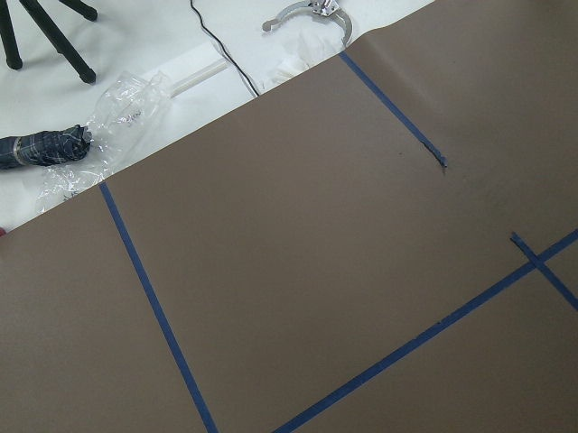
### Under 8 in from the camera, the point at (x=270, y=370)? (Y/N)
N

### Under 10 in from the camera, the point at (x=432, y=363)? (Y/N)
N

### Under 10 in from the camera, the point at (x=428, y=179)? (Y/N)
N

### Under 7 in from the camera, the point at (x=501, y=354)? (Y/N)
N

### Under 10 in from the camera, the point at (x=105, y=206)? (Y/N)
N

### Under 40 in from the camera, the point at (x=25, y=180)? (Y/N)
Y

